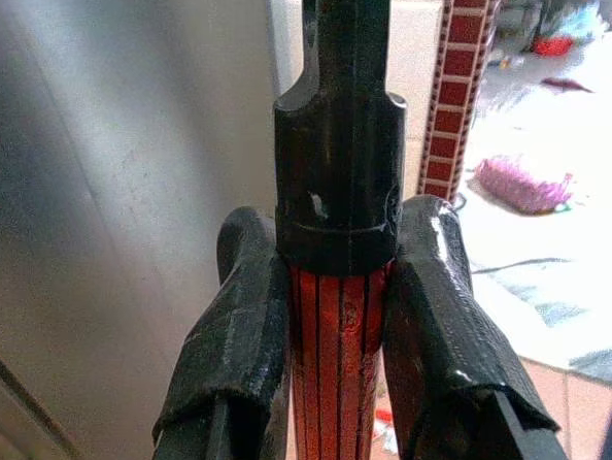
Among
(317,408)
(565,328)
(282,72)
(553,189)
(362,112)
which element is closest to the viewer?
(362,112)

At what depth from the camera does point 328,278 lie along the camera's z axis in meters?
0.07

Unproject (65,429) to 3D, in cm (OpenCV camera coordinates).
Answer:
(-29.1, 24.1, 50.9)

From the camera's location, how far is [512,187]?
4.536 feet

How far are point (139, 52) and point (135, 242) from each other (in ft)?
0.73

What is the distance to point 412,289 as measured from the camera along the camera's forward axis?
7.1cm

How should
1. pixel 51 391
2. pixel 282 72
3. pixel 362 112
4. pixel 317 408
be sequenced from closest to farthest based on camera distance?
pixel 362 112
pixel 317 408
pixel 51 391
pixel 282 72

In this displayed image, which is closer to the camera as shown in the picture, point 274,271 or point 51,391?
point 274,271

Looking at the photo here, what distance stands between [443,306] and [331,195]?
0.02m

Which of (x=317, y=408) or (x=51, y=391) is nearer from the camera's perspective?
(x=317, y=408)

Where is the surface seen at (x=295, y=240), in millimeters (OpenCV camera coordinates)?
(-2, 2, 74)

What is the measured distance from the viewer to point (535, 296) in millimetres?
1111

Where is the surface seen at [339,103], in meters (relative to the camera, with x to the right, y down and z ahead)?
(0.005, -0.019, 0.063)

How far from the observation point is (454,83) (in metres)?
0.68

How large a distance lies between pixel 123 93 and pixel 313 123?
455 mm

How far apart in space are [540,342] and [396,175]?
110.5 cm

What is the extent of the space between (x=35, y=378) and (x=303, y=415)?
0.47m

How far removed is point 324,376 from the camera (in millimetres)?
89

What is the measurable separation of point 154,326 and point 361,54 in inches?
23.59

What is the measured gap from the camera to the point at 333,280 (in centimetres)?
7.4

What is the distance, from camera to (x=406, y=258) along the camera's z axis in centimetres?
7.8

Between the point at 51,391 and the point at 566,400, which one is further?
the point at 566,400

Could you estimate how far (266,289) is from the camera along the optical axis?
0.07m
